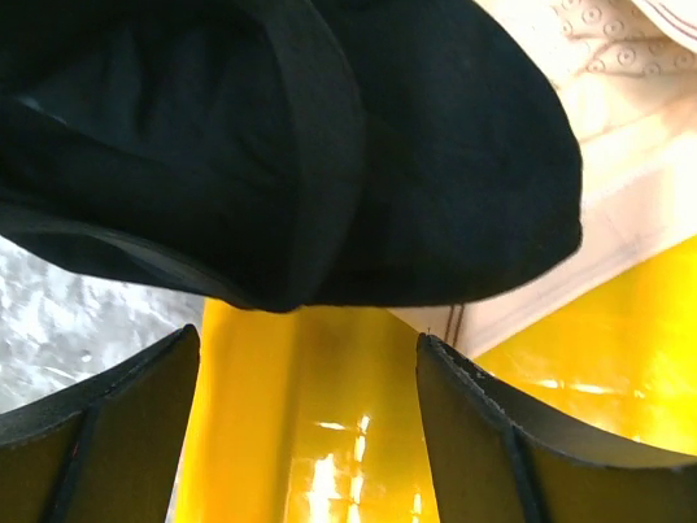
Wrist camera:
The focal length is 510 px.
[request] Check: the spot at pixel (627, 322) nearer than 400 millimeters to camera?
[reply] Yes.
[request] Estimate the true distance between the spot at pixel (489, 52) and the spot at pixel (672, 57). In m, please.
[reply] 0.071 meters.
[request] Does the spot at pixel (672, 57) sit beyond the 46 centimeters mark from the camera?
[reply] No.
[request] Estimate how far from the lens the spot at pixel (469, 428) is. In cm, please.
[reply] 9.6 centimeters.
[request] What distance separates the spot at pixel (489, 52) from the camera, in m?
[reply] 0.181 meters.
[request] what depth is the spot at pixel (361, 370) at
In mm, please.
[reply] 207 millimeters.
